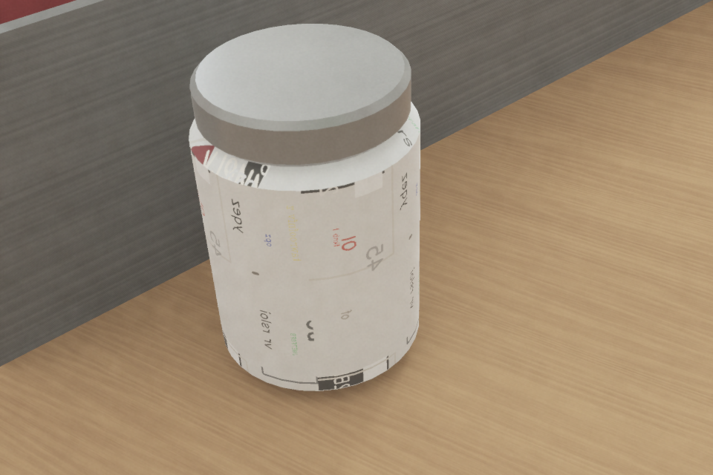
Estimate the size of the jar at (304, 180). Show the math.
Real size ≈ 12.2 cm
Opposite edges: (304, 24), (304, 390)
Size in pixels = 390 − 24 = 366 px
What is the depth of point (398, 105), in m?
0.263
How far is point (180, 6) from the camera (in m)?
0.313
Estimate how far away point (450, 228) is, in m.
0.387
